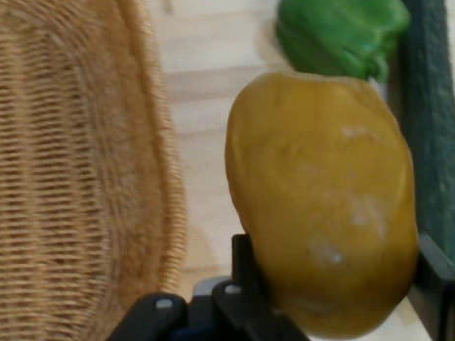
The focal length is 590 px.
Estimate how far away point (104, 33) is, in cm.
38.5
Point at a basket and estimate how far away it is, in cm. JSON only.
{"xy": [17, 163], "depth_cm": 37.7}
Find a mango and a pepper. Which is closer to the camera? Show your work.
Mango: pixel (323, 211), depth ≈ 15.0 cm
Pepper: pixel (343, 21), depth ≈ 37.5 cm
Depths: 15.0 < 37.5
Closer: mango
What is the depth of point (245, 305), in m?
0.129
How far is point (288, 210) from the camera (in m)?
0.152
